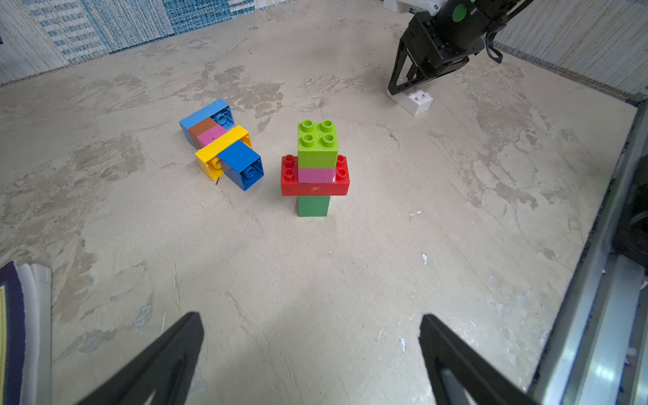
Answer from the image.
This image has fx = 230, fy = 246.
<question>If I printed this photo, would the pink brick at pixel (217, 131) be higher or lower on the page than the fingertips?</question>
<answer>higher</answer>
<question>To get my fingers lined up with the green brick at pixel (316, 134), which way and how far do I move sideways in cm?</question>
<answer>0.2 centimeters right</answer>
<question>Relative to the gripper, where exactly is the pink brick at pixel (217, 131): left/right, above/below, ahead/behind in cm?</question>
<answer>11.4 centimeters left, 3.0 centimeters up and 21.1 centimeters forward</answer>
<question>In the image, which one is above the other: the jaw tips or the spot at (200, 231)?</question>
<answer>the spot at (200, 231)</answer>
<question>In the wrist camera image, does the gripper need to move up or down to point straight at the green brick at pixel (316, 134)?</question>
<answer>up</answer>
